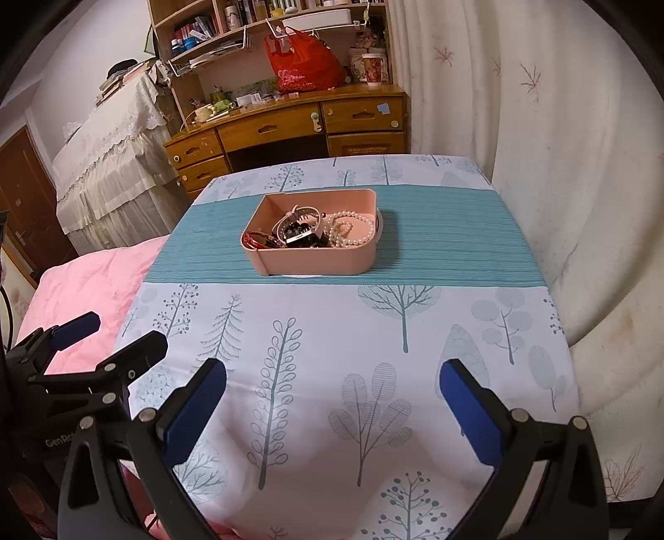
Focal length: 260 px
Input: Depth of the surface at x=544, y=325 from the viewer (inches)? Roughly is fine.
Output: Estimated at 9 in.
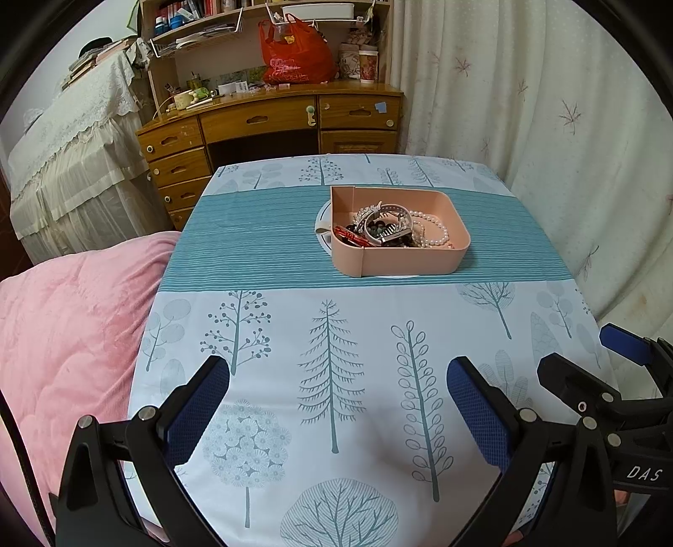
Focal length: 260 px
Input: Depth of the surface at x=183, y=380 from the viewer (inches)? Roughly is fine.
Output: Estimated at 9 in.
